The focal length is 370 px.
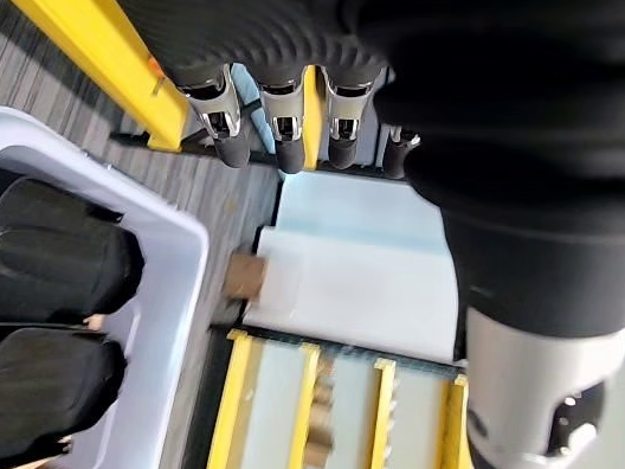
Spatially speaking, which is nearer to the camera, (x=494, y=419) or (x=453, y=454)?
(x=494, y=419)

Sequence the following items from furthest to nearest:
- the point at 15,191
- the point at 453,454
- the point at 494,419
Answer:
the point at 453,454 → the point at 15,191 → the point at 494,419

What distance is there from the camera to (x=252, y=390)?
5.225 feet

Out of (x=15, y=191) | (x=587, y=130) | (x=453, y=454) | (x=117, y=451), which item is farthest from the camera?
(x=453, y=454)

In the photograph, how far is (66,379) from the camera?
15.88 inches

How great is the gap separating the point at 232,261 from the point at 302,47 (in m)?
1.59

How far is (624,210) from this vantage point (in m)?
0.05

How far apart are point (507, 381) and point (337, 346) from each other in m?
1.71

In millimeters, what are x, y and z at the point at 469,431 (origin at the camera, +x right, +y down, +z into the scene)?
(34, 43, 81)

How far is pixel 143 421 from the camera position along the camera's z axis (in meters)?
0.50

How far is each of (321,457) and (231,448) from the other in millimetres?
360

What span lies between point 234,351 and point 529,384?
1.55 meters

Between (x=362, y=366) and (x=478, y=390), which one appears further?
(x=362, y=366)

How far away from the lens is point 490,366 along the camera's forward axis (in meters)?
0.07

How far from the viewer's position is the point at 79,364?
0.42 meters

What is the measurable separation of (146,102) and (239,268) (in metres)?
0.96

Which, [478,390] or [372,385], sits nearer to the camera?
[478,390]

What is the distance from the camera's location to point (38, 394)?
1.200 ft

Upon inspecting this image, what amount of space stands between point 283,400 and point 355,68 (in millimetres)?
1689

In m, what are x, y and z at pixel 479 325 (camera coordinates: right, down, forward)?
(0.031, 0.017, 0.068)

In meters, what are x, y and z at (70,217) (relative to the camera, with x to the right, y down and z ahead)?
(-0.238, -0.017, 0.365)

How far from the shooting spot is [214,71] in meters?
0.11

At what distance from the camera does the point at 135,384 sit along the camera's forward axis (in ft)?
1.67
